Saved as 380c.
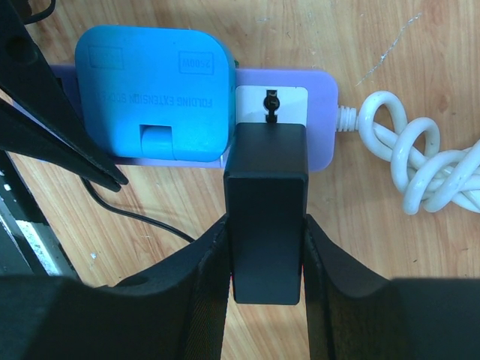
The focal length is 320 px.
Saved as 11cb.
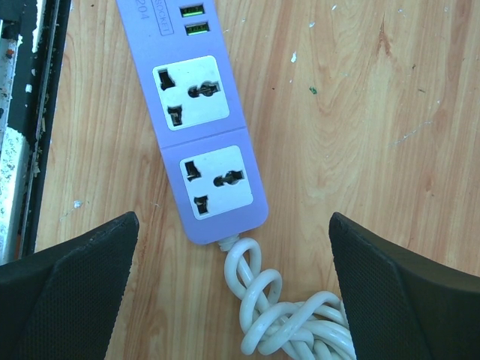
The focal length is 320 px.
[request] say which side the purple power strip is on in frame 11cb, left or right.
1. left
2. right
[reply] 1
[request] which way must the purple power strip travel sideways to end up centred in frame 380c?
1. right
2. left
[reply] 2
